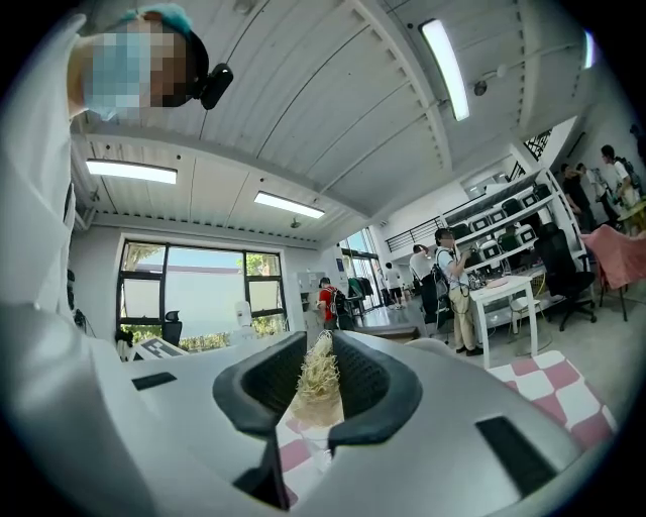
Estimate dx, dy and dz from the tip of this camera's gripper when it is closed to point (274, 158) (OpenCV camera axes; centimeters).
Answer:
(-61.0, -132.5, 163.6)

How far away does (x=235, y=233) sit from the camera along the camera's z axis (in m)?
3.07

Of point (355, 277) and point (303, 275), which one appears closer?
point (303, 275)

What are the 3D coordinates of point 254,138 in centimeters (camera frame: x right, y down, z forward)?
(-76.6, -134.6, 142.0)

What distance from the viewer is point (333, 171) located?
85.14 inches

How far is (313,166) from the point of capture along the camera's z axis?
2012 millimetres

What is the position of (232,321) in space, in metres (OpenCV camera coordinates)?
(-1.908, 1.421, 2.862)

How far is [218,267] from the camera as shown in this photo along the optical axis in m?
3.01

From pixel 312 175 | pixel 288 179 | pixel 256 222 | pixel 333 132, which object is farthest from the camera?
pixel 256 222

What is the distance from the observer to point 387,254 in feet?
16.79

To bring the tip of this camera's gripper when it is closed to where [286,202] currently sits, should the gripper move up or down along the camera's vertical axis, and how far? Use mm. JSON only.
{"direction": "up", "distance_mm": 815}

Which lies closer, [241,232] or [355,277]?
[241,232]

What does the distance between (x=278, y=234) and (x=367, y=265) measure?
3206 mm

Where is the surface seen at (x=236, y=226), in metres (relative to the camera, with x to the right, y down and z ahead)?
(-1.826, -0.624, 3.013)

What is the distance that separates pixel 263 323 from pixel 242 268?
4.691ft

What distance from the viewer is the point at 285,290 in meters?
3.81

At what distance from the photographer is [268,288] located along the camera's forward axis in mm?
3709

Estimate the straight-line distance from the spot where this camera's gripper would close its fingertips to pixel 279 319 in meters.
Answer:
4.04

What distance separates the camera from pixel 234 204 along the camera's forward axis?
7.751ft

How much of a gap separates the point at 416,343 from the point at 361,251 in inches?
183.35

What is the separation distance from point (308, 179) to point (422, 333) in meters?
3.39

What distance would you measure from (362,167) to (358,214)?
42.79 inches

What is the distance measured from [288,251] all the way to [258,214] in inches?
54.18

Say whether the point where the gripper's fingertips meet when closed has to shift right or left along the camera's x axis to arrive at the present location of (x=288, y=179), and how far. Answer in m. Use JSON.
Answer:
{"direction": "left", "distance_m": 0.451}

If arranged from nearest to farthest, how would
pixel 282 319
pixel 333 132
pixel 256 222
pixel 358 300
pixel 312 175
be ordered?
1. pixel 333 132
2. pixel 312 175
3. pixel 256 222
4. pixel 282 319
5. pixel 358 300

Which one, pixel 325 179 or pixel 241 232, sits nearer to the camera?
pixel 325 179

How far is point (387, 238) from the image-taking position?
5388 mm
